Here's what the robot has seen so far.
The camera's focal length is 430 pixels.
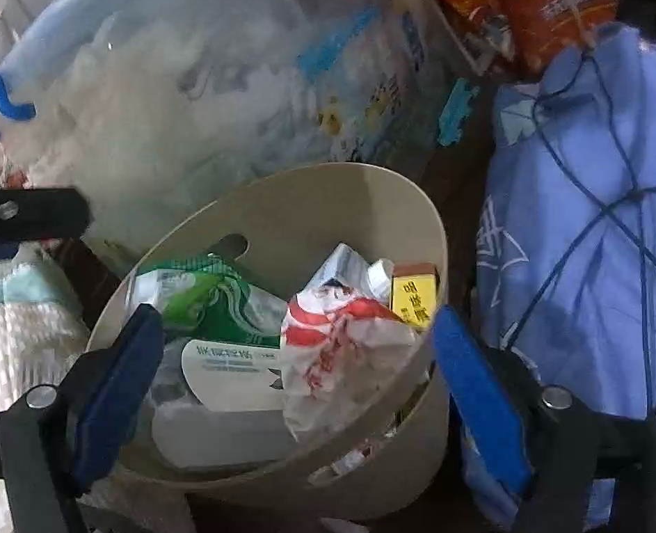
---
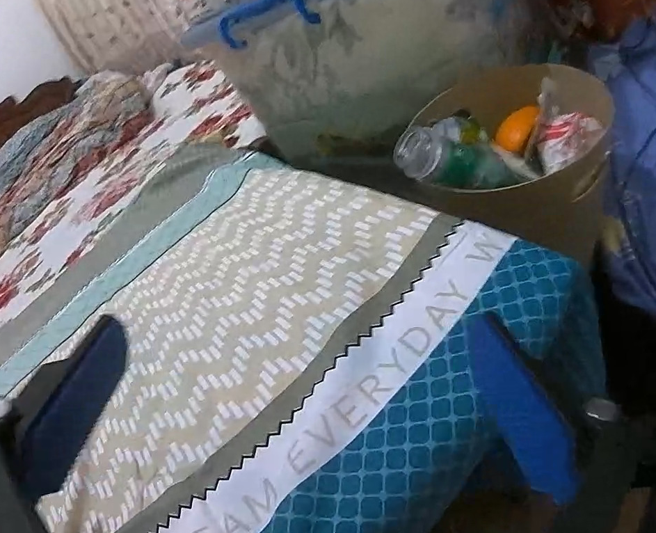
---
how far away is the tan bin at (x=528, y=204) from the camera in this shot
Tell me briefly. Roughly 313 millimetres from the viewpoint.
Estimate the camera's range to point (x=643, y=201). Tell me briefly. 408 millimetres or so.
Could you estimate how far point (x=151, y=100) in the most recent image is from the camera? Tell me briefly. Roughly 1502 millimetres from the viewpoint.
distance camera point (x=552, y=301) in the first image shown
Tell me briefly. Close to 308 millimetres.
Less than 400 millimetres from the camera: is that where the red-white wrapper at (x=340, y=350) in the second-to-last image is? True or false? True.
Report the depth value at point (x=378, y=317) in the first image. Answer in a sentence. The depth is 171 millimetres.
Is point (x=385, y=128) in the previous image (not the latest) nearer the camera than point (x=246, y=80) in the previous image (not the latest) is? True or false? False.
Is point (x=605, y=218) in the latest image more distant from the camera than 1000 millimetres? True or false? False.
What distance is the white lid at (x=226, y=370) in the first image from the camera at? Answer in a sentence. It's 203 millimetres away.
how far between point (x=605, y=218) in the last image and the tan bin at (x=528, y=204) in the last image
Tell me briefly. Somewhere around 215 millimetres.
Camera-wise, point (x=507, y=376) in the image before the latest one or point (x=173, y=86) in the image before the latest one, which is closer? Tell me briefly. Closer: point (x=507, y=376) in the image before the latest one
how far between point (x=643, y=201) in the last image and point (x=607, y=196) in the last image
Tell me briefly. 49 millimetres or so.
